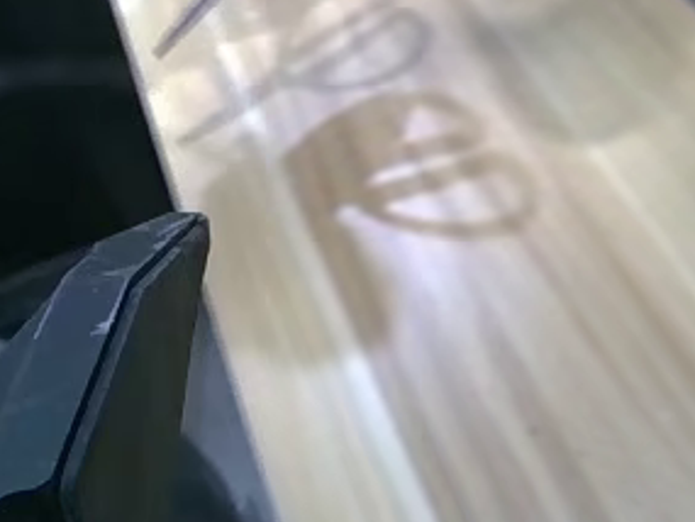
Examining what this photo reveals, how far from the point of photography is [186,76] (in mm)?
526

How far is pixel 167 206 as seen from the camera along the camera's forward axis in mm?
1052

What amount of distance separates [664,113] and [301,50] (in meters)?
0.196

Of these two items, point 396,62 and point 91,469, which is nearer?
point 91,469

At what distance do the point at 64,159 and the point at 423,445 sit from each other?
863mm

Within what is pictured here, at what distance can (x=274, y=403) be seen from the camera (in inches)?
15.53

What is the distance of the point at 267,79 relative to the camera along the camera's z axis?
51.4 cm

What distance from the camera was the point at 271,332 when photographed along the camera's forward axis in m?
0.415

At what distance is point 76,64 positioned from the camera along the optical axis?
2.905ft

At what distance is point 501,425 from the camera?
1.217 feet

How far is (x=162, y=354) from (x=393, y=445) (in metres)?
0.278

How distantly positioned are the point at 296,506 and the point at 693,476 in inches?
5.72

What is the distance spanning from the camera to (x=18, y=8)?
2.708 feet

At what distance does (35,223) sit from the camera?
120.8cm

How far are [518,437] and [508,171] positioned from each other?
0.135 meters

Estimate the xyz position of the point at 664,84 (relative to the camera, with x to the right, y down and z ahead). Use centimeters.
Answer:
(15.6, -8.7, 46.5)

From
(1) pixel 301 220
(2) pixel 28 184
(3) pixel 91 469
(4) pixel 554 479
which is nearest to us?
(3) pixel 91 469

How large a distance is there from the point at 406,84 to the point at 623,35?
0.382 ft

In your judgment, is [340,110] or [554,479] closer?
[554,479]

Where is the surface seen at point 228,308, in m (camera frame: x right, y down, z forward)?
(-0.051, 0.020, 0.426)

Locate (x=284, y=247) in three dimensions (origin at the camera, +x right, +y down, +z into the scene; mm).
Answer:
(-28, -6, 442)

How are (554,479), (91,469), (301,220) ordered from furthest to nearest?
(301,220) > (554,479) > (91,469)
